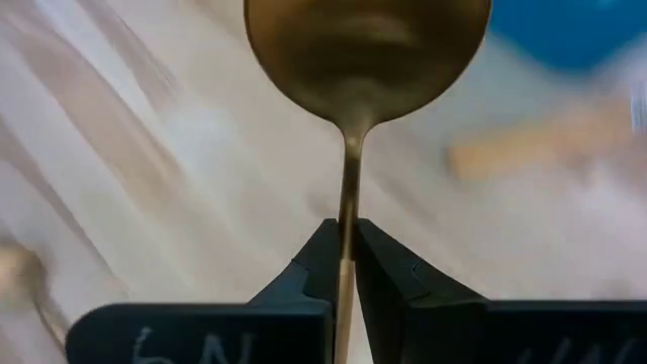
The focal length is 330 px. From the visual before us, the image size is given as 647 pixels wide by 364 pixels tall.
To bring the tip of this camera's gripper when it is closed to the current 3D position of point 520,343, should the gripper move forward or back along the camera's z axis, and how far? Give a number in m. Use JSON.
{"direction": "back", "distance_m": 0.073}

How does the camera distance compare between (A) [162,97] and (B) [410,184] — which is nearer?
(B) [410,184]

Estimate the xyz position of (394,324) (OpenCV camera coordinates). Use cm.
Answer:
(1.5, 3.0, 6.7)

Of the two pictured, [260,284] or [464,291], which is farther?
[260,284]

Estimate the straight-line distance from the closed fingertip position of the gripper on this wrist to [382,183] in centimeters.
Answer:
10.0

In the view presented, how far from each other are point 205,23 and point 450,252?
238mm

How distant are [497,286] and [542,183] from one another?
64 millimetres

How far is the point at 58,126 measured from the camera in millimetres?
263

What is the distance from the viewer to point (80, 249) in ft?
0.79

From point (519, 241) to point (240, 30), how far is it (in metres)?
0.23

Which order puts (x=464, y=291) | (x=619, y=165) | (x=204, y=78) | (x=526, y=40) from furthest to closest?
1. (x=204, y=78)
2. (x=526, y=40)
3. (x=619, y=165)
4. (x=464, y=291)

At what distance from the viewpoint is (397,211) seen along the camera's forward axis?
0.20 m

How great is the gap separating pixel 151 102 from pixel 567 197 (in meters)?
0.28

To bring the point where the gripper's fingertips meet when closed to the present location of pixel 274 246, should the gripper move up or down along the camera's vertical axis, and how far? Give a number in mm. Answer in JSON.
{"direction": "down", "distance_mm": 25}

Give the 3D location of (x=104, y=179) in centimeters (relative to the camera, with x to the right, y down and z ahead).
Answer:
(-16.4, 0.1, 24.6)

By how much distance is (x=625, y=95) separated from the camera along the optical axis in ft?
0.61

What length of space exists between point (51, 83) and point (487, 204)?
1.137 ft

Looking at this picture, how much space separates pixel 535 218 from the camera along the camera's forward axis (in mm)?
184

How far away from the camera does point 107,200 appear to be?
9.54 inches

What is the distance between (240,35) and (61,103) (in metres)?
0.16

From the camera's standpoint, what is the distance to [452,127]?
20.2cm

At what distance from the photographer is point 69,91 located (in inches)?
10.53

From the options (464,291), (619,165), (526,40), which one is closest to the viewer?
(464,291)

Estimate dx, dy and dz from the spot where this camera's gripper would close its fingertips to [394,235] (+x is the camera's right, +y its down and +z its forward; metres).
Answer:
(0.033, 0.015, 0.089)

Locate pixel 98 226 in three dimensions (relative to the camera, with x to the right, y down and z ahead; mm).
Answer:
(-164, 35, 240)

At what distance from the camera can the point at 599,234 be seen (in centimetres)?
17.7
